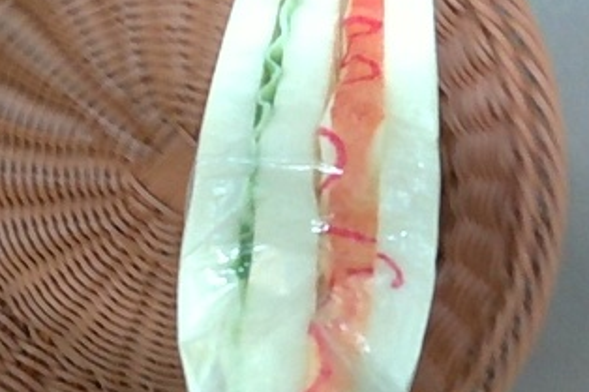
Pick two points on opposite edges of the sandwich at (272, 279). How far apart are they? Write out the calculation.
Physical size ≈ 5.2 cm
Endpoints: (178, 274), (435, 288)
Size in pixels = √((435 - 178)² + (288 - 274)²) = 257 px
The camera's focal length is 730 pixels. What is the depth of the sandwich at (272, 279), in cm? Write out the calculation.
Distance = focal length × physical size / size in pixels = 730 × 5.2 / 257 = 14.8 cm
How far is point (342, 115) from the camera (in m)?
0.157
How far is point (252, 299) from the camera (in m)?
0.140
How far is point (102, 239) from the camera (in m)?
0.315
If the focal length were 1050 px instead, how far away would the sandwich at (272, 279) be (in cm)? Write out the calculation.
Distance = focal length × physical size / size in pixels = 1050 × 5.2 / 257 = 21.2 cm
